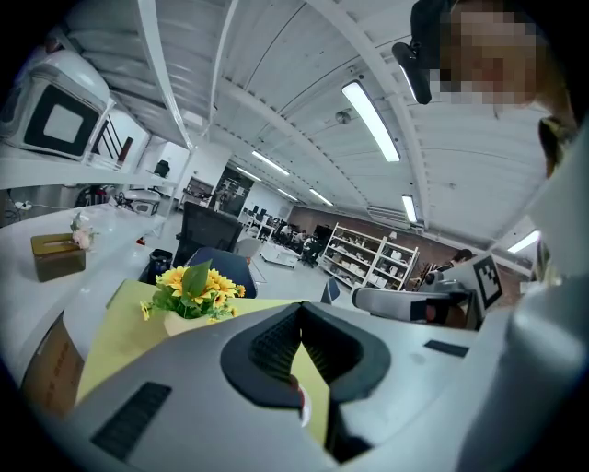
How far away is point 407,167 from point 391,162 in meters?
0.299

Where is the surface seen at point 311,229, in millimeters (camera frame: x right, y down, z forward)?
(620, -261, 5671)

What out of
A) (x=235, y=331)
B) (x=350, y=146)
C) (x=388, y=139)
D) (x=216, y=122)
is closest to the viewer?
(x=235, y=331)

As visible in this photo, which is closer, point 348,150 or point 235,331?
point 235,331

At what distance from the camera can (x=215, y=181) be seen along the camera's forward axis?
4.500m

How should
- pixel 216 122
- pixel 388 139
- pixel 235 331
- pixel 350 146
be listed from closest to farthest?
pixel 235 331
pixel 388 139
pixel 350 146
pixel 216 122

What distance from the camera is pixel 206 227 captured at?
38.41 inches

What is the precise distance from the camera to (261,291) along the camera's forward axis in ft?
7.089

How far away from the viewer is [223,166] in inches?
177.27

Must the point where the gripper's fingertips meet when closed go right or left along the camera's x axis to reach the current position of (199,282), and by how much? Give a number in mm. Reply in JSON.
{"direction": "left", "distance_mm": 185}

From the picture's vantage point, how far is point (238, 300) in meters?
0.489

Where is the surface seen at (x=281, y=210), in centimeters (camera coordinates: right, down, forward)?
(-58.2, -94.7, 523.1)

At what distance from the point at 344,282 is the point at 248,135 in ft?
17.697

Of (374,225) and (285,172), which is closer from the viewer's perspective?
(285,172)

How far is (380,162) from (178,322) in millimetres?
3233

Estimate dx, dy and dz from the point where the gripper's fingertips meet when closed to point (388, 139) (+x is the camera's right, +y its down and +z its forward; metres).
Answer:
(1.098, -1.201, 1.179)

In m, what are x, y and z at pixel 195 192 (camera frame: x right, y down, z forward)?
(-3.584, -1.538, 4.200)

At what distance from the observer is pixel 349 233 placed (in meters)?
5.051

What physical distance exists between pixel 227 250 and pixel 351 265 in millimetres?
4217

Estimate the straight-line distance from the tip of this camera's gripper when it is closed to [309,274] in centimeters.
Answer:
410.5

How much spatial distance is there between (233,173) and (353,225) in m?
4.885

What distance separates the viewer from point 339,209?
547.9 centimetres

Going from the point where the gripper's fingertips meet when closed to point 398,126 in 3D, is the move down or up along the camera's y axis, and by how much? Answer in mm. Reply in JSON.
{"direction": "up", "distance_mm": 1514}

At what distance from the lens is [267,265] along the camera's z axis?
336.6 cm

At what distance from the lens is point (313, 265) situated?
5.169m

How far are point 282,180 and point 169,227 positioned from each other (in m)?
3.766

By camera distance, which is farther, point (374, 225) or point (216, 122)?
point (374, 225)
